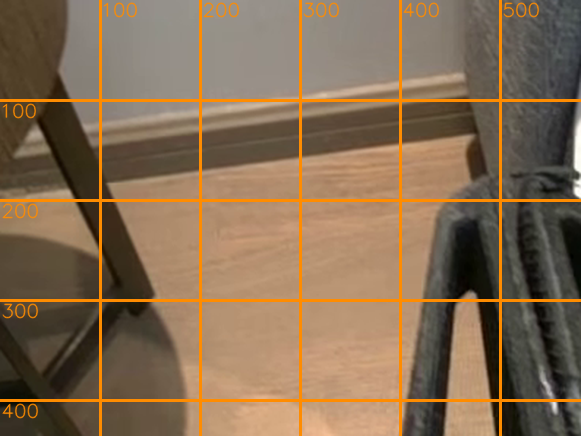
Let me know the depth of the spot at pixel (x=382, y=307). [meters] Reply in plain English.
Around 0.928 m.

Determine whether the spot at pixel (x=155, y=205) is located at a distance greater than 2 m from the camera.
nope

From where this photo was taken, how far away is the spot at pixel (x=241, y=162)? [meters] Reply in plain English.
It's about 1.068 m away.

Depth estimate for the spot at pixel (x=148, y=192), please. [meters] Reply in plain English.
Somewhere near 1.065 m.

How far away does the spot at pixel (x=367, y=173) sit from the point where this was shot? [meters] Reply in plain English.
Maybe 1.046 m.

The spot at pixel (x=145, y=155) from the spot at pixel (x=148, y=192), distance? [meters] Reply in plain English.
Close to 0.046 m.

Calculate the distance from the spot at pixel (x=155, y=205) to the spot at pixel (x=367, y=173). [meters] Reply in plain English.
approx 0.237 m

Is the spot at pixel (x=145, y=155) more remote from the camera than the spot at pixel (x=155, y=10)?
yep

